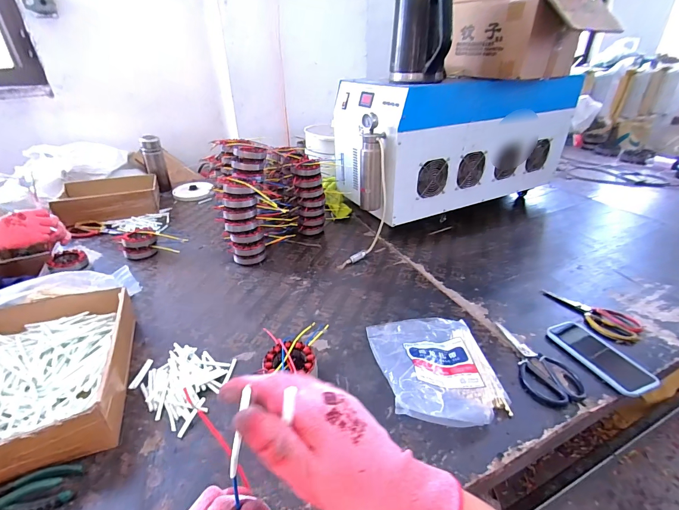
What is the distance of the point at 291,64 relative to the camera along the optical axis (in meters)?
1.55

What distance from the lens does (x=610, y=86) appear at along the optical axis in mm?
2167

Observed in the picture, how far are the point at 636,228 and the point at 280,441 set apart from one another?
1475 millimetres

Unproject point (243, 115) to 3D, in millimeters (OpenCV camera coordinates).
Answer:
(-433, -626, 1526)

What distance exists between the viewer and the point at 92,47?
1536 millimetres

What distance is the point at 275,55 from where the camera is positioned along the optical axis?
1.46m

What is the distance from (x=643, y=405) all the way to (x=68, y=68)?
99.07 inches

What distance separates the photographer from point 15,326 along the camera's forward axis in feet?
2.10

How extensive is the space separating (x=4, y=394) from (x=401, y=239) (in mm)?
921

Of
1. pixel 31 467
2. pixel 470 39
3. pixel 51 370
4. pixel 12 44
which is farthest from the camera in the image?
pixel 12 44

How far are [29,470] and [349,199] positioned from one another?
39.65 inches

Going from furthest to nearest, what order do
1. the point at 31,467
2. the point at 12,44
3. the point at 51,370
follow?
the point at 12,44
the point at 51,370
the point at 31,467

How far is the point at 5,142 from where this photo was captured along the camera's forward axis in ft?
5.06

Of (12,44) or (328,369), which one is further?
(12,44)

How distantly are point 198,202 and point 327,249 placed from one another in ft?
1.99

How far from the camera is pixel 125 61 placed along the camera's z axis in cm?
161.9

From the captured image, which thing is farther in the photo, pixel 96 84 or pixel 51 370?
pixel 96 84

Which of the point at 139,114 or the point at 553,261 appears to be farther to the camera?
the point at 139,114

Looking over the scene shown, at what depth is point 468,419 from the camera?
1.676 feet

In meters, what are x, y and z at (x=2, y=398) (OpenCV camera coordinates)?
(-0.528, 0.225, 0.531)

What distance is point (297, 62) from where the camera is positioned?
1.56 metres

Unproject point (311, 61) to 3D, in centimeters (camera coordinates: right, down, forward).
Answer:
(-13.1, -89.8, 157.5)

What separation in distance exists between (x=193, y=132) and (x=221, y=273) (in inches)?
49.97
